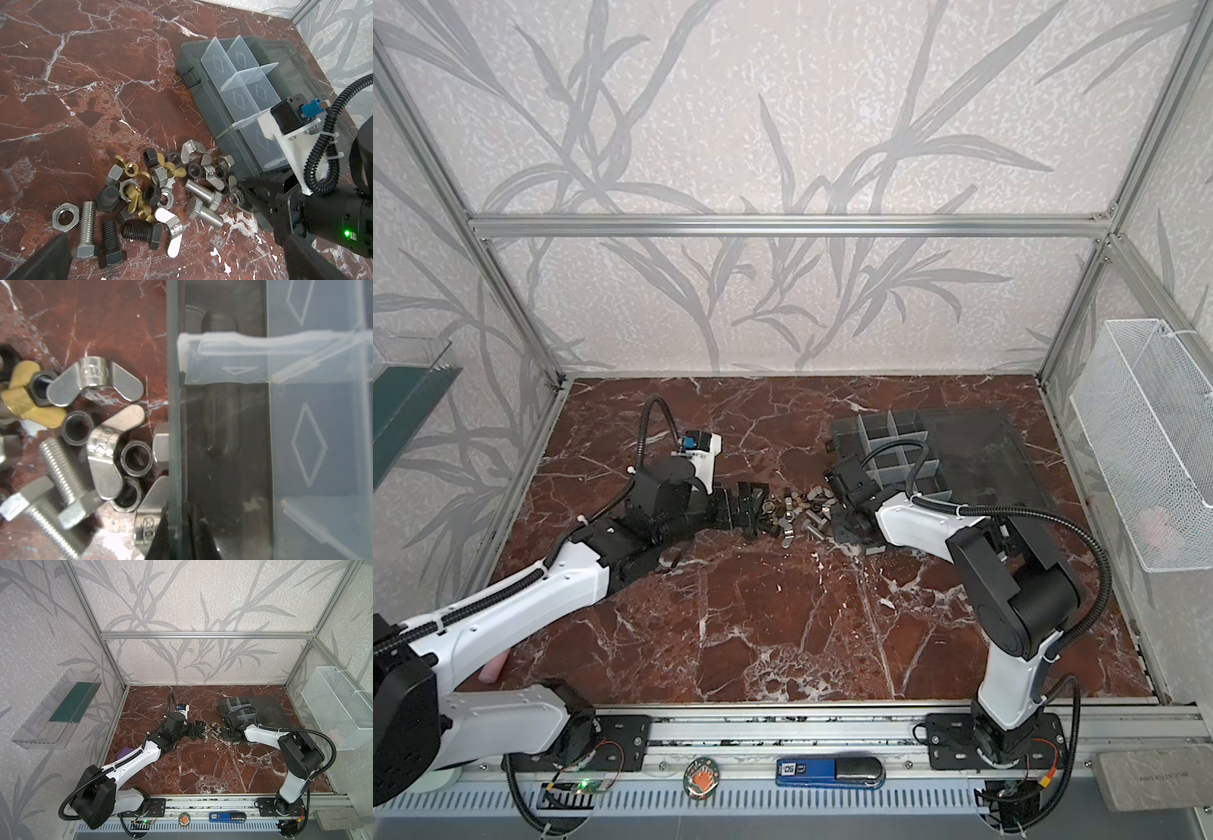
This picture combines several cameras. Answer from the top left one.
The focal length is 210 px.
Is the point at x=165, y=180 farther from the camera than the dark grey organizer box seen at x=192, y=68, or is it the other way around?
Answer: The dark grey organizer box seen at x=192, y=68.
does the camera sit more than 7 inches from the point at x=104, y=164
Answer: Yes.
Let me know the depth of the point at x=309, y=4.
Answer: Around 66 centimeters.
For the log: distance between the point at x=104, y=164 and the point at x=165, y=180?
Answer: Around 8 centimeters.
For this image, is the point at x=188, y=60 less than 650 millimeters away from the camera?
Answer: Yes.
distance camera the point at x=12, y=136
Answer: Around 22 centimeters.
